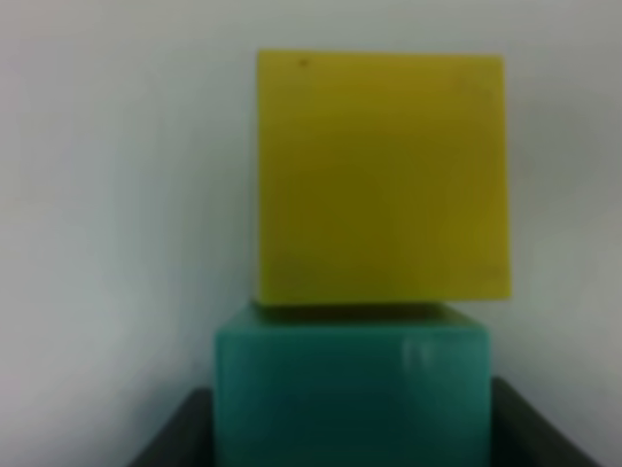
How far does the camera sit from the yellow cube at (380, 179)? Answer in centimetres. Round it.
I'd estimate 11 cm.

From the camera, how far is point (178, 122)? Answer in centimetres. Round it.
14 cm.

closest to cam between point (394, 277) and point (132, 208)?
Point (394, 277).

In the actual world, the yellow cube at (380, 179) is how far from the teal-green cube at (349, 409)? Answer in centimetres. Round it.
That's roughly 3 cm.

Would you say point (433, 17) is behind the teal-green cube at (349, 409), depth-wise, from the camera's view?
yep

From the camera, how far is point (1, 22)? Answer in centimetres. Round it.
Roughly 14 cm from the viewpoint.

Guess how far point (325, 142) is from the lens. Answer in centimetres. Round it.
Roughly 11 cm from the viewpoint.

